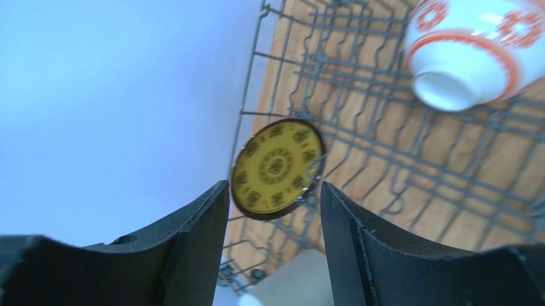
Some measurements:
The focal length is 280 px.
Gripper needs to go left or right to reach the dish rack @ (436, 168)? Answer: right
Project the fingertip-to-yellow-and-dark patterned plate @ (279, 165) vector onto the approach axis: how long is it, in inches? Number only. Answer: 6.1
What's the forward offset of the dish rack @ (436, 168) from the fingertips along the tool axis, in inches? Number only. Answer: 4.1
